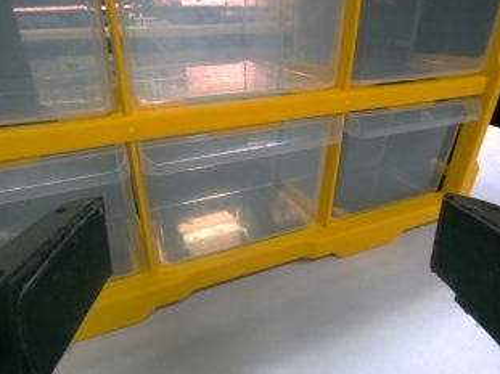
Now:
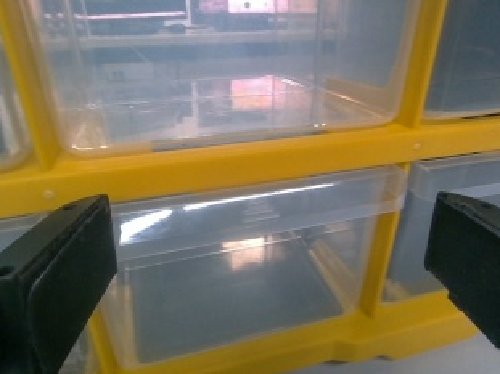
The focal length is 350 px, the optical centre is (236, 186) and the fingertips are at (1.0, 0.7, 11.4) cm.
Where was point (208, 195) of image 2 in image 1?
[221, 132]
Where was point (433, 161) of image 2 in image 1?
[358, 112]
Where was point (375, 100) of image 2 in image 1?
[320, 74]
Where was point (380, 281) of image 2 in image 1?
[330, 201]
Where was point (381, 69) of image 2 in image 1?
[324, 53]
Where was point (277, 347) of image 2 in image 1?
[263, 248]
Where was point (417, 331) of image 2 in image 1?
[357, 233]
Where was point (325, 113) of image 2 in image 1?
[288, 82]
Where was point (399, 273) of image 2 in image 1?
[341, 202]
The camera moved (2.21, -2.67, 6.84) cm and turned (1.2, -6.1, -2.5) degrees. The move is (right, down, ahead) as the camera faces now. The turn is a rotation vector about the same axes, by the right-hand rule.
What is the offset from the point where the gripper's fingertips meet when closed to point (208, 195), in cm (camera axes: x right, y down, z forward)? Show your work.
Same point in image 1: (221, 132)
Lens distortion: small
Corrected for the turn = (221, 132) rotated by (-1.2, 6.1, 2.5) degrees = (260, 140)
Shift in y = 140 - 195 = -55 px
Pixels from centre = 140 - 186 = -46 px
Depth = (focal length * move down - pixels from centre * move ahead) / shift = (350 * (-2.67) - (-46) * 6.84) / (-55) = (-934.5 - (-314.64)) / (-55) = -619.86 / (-55) = 11.3 cm
Right of the camera = (x - centre x) * depth / focal length = (208 - 236) * 11.3 / 350 = -0.9 cm
Down from the camera = (y - centre y) * depth / focal length = (195 - 186) * 11.3 / 350 = 0.3 cm
Offset = (right, down, depth) - fingertips = (-0.9, 0.3, 11.3) - (1.0, 0.7, 11.4) = (-1.9, -0.4, -0.1) cm
Between the fingers? yes
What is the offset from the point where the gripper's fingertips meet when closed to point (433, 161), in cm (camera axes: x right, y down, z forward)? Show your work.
Same point in image 1: (358, 112)
Lens distortion: small
Corrected for the turn = (358, 112) rotated by (-1.2, 6.1, 2.5) degrees = (404, 123)
Shift in y = 123 - 161 = -38 px
Pixels from centre = 123 - 186 = -63 px
Depth = (focal length * move down - pixels from centre * move ahead) / shift = (350 * (-2.67) - (-63) * 6.84) / (-38) = (-934.5 - (-430.92)) / (-38) = -503.58 / (-38) = 13.3 cm
Right of the camera = (x - centre x) * depth / focal length = (433 - 236) * 13.3 / 350 = 7.5 cm
Down from the camera = (y - centre y) * depth / focal length = (161 - 186) * 13.3 / 350 = -0.9 cm
Offset = (right, down, depth) - fingertips = (7.5, -0.9, 13.3) - (1.0, 0.7, 11.4) = (6.5, -1.6, 1.9) cm
Between the fingers? no
